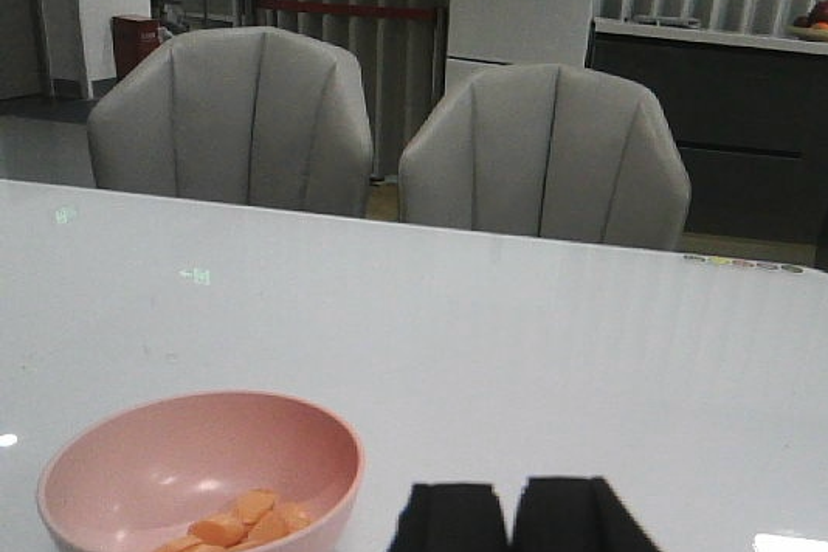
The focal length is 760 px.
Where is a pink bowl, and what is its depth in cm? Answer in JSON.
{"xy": [166, 462], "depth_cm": 38.9}
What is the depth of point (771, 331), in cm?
69.3
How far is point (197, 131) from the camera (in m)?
1.29
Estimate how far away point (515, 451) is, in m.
0.48
